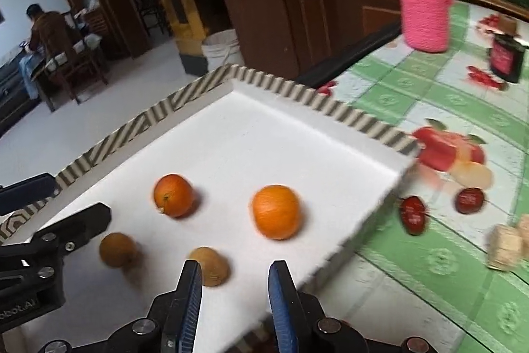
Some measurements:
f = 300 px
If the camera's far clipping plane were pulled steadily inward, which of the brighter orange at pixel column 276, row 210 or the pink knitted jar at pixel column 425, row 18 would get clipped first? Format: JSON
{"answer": "the pink knitted jar"}
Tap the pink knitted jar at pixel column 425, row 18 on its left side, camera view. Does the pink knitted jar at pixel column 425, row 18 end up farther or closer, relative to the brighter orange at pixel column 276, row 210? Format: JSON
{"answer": "farther"}
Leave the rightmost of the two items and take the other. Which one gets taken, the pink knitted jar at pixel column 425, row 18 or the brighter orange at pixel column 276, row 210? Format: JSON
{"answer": "the brighter orange"}
